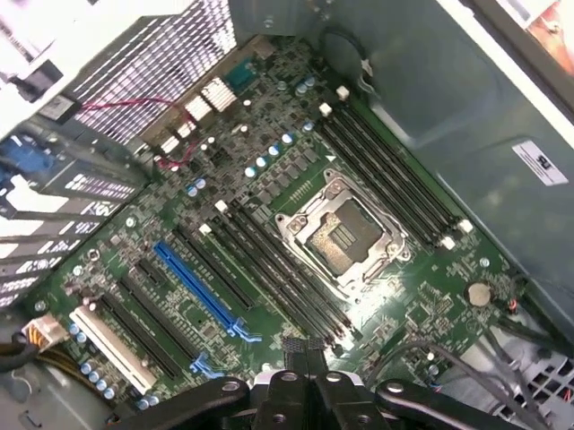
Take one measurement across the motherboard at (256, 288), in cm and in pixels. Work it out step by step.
True size ~ 31.4 cm
Edge pixels: (132, 402), (408, 152)
Size in pixels = sqrt((408 - 132)**2 + (402 - 152)**2) = 372 px
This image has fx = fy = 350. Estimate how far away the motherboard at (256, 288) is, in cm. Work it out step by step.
Distance = focal length * true size / size in pixels = 350 * 31.4 / 372 = 29.5 cm
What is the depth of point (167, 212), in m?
0.297
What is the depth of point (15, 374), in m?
0.242
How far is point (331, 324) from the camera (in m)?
0.296
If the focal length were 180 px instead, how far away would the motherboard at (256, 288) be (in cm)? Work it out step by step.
Distance = focal length * true size / size in pixels = 180 * 31.4 / 372 = 15.2 cm
